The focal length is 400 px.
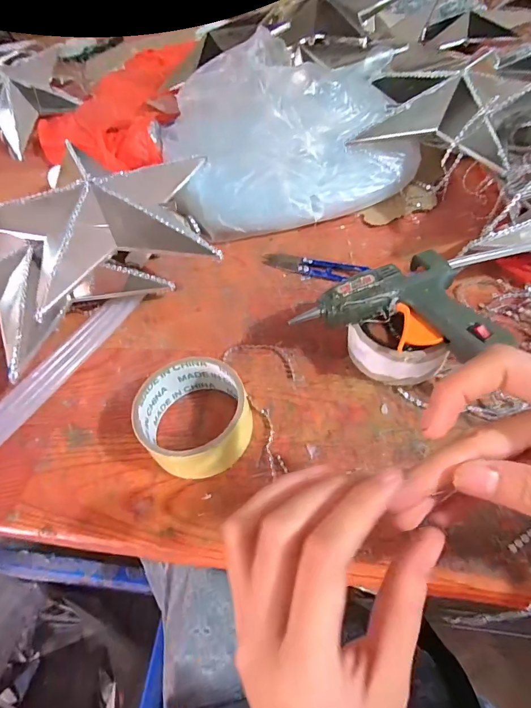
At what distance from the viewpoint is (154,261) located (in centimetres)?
46.7

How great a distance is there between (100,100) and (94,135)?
99 millimetres

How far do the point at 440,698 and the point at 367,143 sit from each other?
537 millimetres

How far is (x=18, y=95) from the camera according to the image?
2.252ft

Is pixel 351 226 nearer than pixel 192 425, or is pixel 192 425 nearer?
pixel 192 425

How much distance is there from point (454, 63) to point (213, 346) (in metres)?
0.554

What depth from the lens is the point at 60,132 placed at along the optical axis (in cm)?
66.8

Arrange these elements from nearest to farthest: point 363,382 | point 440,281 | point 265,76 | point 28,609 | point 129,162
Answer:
point 440,281
point 363,382
point 265,76
point 129,162
point 28,609

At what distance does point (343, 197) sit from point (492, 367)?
0.360 meters

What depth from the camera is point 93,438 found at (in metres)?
0.337

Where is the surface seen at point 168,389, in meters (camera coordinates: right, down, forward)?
(-0.083, 0.031, 0.337)

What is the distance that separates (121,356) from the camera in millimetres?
389

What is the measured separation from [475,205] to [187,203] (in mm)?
344

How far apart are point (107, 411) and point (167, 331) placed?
0.099m

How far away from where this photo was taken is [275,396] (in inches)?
13.41

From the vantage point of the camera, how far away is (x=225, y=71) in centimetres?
49.0

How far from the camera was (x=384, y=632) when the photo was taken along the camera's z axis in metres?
0.141

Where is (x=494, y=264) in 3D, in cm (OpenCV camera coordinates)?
(23.1, -9.0, 39.9)

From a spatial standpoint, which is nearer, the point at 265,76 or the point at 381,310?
the point at 381,310

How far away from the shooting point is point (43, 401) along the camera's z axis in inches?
14.59

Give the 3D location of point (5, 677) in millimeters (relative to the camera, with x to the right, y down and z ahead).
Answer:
(-477, 594, 726)

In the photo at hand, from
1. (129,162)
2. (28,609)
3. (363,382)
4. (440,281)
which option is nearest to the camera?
(440,281)
